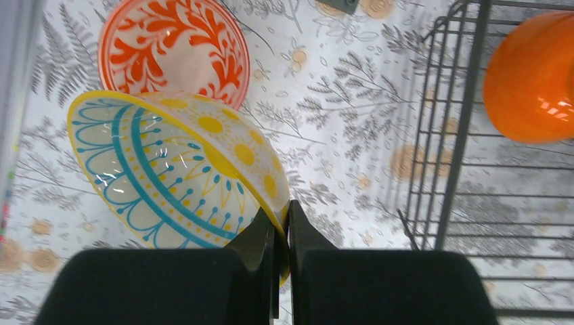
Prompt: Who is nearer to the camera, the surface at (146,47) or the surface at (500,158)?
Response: The surface at (146,47)

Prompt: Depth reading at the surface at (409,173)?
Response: Around 30.8 cm

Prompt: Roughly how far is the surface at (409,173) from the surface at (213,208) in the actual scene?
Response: Around 22.1 cm

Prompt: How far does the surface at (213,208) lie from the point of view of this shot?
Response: Around 17.3 cm

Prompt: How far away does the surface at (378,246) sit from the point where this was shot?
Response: Around 32.5 cm

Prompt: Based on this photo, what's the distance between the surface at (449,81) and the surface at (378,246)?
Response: Around 18.8 cm

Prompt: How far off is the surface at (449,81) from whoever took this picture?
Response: Around 28.9 cm

